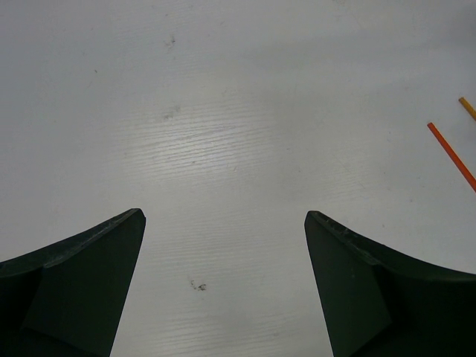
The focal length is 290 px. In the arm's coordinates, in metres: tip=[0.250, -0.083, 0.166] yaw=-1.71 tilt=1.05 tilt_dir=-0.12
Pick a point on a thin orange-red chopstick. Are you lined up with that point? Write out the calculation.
Thin orange-red chopstick: at (450, 152)
Going straight down, the gripper lands at: (233, 224)
Gap right in the image ~ 0.227 m
Gap up in the image ~ 0.075 m
Image right, in the arm's axes = (cos(yaw), sin(yaw)) = (cos(-1.71), sin(-1.71)) = (-0.139, -0.990)
Image up, in the arm's axes = (-sin(yaw), cos(yaw)) = (0.990, -0.139)
Move = gap right * image right + gap up * image up = 0.227 * (-0.139, -0.990) + 0.075 * (0.990, -0.139) = (0.043, -0.235) m
Target = tip + move = (0.250, -0.083) + (0.043, -0.235) = (0.293, -0.318) m
Length of the move = sqrt(0.043**2 + (-0.235)**2) = 0.239 m
Lined up (within 0.02 m)? 0.239 >= 0.02, so no
